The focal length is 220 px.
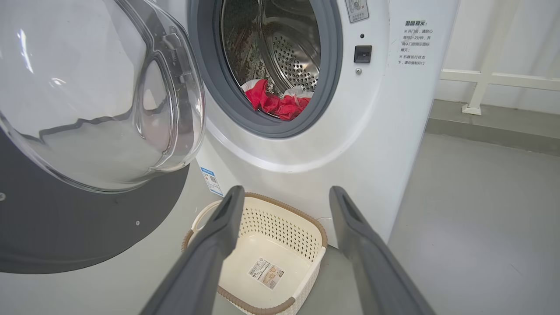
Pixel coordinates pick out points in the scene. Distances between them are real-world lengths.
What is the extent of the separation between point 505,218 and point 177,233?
0.937 metres

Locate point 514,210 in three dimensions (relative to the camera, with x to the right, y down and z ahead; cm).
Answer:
(66.4, 9.8, 57.2)

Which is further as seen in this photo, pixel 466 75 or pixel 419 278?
pixel 466 75

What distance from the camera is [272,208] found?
1.725 feet

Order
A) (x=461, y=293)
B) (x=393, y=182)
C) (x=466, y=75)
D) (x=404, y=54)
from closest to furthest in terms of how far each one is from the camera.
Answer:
(x=404, y=54) < (x=393, y=182) < (x=461, y=293) < (x=466, y=75)

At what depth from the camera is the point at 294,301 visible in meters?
0.330

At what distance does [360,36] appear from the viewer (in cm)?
26.5

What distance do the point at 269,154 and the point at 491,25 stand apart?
3.327 ft

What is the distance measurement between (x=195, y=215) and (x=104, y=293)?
11.65 inches

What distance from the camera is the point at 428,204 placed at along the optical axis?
630mm

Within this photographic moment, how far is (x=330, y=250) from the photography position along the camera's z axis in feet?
1.786

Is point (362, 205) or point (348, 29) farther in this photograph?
point (362, 205)

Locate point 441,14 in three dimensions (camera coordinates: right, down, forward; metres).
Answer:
(0.160, -0.159, 0.201)

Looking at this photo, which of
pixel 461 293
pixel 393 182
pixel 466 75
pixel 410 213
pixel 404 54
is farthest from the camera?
pixel 466 75

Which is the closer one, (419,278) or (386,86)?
(386,86)

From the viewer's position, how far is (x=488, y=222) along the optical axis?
555mm

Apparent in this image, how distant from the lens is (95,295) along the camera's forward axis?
51.5cm

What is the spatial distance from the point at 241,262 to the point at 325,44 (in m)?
0.502

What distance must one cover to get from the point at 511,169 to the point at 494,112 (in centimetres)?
34.2

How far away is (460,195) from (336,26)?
660 millimetres

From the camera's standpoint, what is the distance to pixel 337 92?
12.60 inches

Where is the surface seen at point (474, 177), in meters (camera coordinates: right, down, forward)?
(0.653, 0.007, 0.695)

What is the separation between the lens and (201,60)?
0.436m
